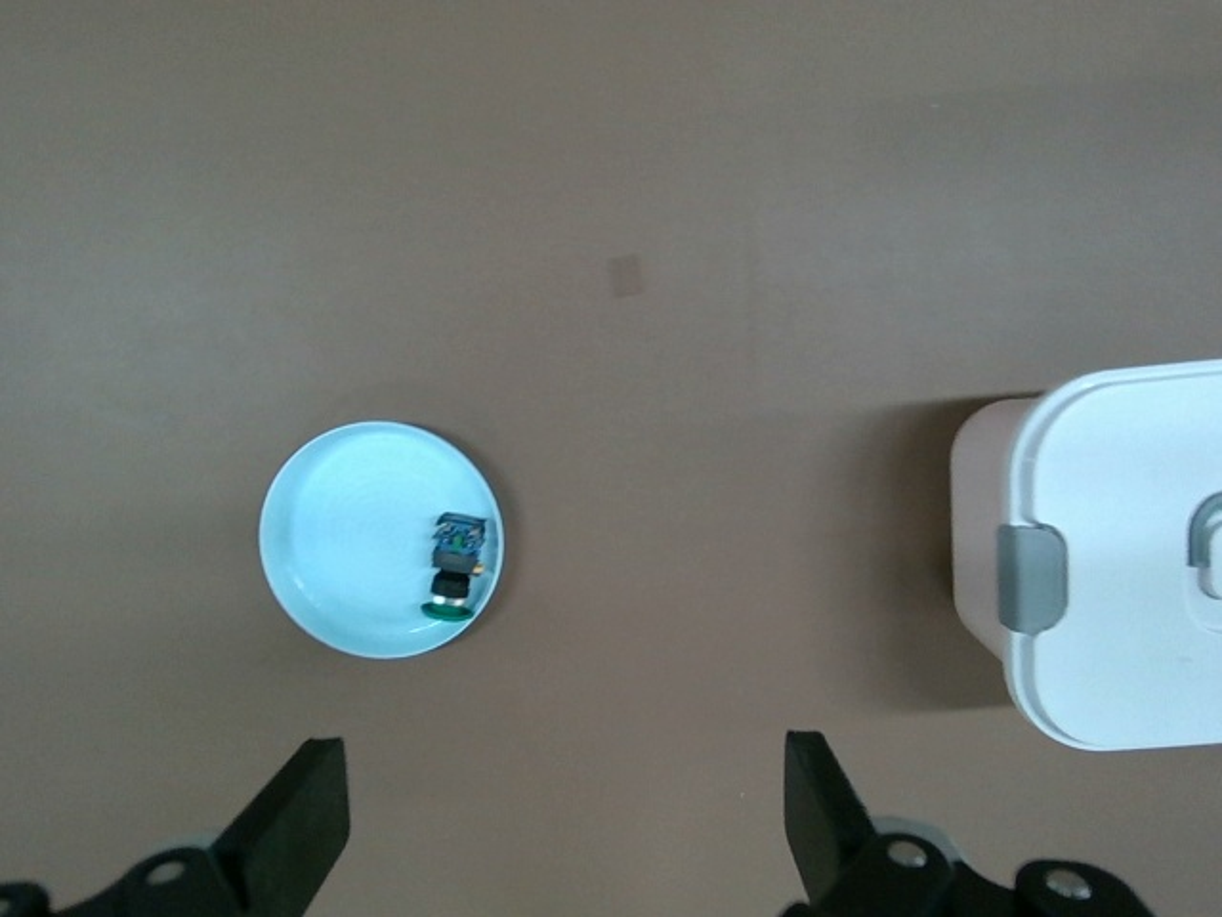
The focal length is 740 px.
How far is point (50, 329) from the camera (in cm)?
56.0
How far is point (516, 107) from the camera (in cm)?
54.5
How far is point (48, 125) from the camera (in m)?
0.541
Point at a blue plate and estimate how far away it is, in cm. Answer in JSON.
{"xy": [354, 505], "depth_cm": 57.9}
